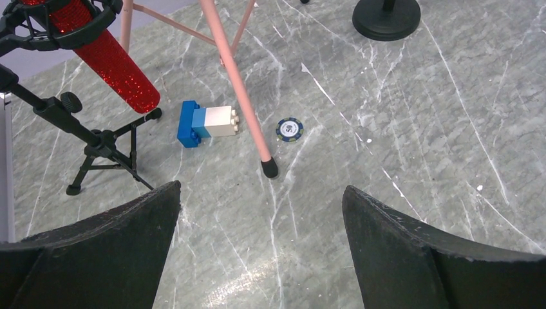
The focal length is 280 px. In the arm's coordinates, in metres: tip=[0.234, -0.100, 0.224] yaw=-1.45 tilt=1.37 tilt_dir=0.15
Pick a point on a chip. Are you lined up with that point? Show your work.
Chip: at (289, 130)
Spot straight below the gripper: (290, 250)
Offset right in the image ≈ 0.001 m
Offset up in the image ≈ 0.168 m
Image right, in the arm's axes = (cos(yaw), sin(yaw)) = (cos(-1.45), sin(-1.45)) = (0.121, -0.993)
Image up, in the arm's axes = (-sin(yaw), cos(yaw)) = (0.993, 0.121)
Move = offset right · image right + offset up · image up = 0.001 · (0.121, -0.993) + 0.168 · (0.993, 0.121) = (0.167, 0.019) m
New position = tip + move = (0.234, -0.100) + (0.167, 0.019) = (0.401, -0.081) m
Length of the move = √(0.167² + 0.019²) = 0.168 m
Lined up (within 0.02 m)? 0.168 ≥ 0.02, so no
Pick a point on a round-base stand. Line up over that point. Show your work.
Round-base stand: at (385, 18)
Spot straight below the gripper: (290, 250)
Offset right in the image ≈ 0.167 m
Offset up in the image ≈ 0.361 m
Image right, in the arm's axes = (cos(yaw), sin(yaw)) = (cos(-1.45), sin(-1.45)) = (0.121, -0.993)
Image up, in the arm's axes = (-sin(yaw), cos(yaw)) = (0.993, 0.121)
Move = offset right · image right + offset up · image up = 0.167 · (0.121, -0.993) + 0.361 · (0.993, 0.121) = (0.379, -0.122) m
New position = tip + move = (0.234, -0.100) + (0.379, -0.122) = (0.613, -0.222) m
Length of the move = √(0.379² + (-0.122)²) = 0.398 m
Lined up before moving (within 0.02 m)? 0.398 ≥ 0.02, so no
